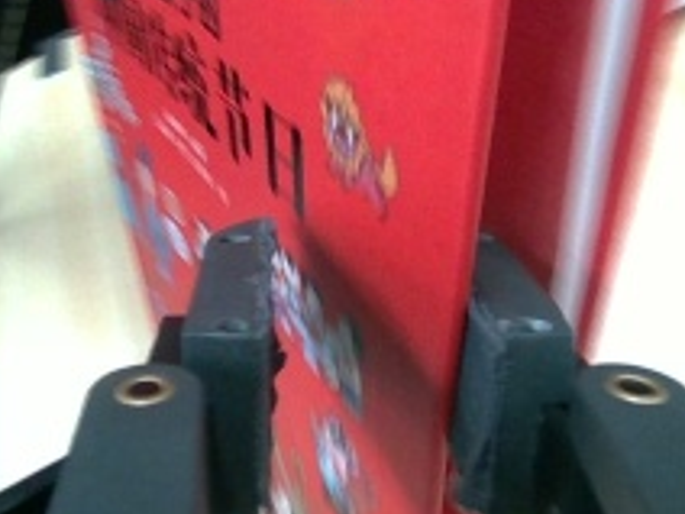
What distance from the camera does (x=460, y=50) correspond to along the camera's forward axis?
0.213 ft

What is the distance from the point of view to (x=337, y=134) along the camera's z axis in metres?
0.09

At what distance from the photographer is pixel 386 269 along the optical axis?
8.8 cm

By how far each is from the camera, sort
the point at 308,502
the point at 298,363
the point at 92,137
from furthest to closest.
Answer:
the point at 92,137 → the point at 308,502 → the point at 298,363

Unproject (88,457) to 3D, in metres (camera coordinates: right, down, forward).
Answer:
(-0.022, 0.017, 0.060)

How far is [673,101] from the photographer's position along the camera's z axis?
0.35m

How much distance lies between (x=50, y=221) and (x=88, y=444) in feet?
1.35

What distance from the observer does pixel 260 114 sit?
0.11 metres

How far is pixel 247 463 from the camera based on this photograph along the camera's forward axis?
77 mm

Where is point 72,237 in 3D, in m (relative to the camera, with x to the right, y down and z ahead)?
(-0.168, -0.012, 0.424)

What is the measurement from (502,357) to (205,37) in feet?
0.32

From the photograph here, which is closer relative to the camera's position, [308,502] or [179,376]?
[179,376]

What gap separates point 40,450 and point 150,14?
10.38 inches

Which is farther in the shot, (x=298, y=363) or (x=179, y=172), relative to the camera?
(x=179, y=172)

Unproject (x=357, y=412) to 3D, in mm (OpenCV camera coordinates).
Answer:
(2, 25, 117)

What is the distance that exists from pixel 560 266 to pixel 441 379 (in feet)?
0.06

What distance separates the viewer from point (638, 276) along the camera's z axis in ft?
1.01

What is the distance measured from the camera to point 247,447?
0.08 metres

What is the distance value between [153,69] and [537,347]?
139 mm

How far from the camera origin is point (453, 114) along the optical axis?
68 mm

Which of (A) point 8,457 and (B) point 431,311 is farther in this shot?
(A) point 8,457

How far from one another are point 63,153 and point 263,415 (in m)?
0.44

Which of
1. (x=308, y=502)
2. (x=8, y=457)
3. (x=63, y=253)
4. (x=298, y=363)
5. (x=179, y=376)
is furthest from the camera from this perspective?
(x=63, y=253)
